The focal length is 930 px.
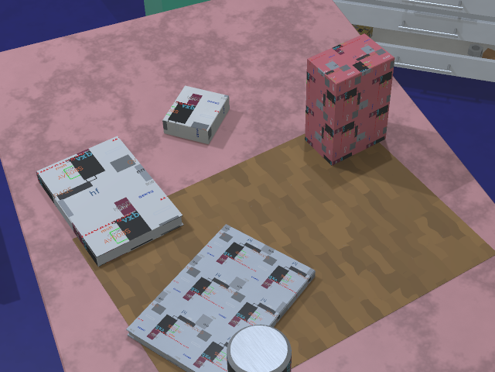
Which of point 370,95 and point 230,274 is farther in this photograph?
point 370,95

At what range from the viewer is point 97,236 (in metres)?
1.191

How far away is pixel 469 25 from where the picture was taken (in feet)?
8.663

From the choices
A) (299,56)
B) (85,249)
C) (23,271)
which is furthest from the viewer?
(23,271)

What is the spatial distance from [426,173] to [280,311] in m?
0.316

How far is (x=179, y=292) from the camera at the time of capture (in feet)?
3.722

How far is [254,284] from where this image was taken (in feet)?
3.743

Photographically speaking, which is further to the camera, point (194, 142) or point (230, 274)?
point (194, 142)

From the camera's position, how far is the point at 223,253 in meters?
1.176

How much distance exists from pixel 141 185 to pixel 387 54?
0.371 meters

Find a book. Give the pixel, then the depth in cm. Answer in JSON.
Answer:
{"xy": [109, 200], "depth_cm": 123.5}

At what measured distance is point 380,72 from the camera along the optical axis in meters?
1.227

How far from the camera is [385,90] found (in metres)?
1.259

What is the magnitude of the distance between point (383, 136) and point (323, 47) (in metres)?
0.230

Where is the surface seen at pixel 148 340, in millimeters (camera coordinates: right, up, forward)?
(-116, -180, 1087)

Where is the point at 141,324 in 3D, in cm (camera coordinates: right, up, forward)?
(-12.6, -16.3, 110.3)

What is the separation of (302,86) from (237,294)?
0.414 meters

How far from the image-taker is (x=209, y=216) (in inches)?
48.67
